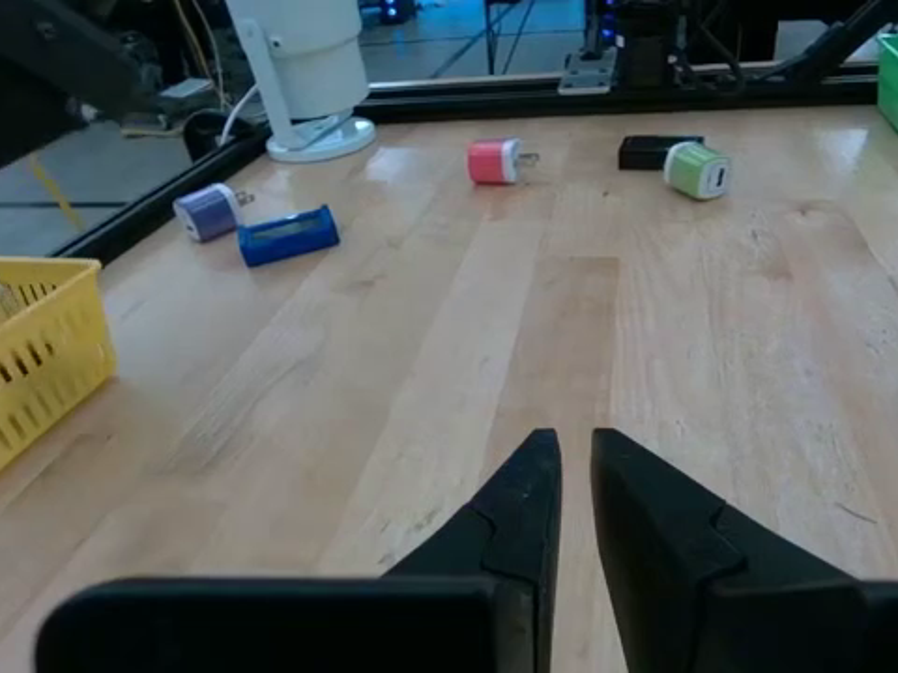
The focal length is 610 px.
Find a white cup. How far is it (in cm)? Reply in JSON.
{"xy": [302, 68], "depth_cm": 50.9}
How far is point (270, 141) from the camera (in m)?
0.567
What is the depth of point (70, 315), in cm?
27.2
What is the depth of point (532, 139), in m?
0.537
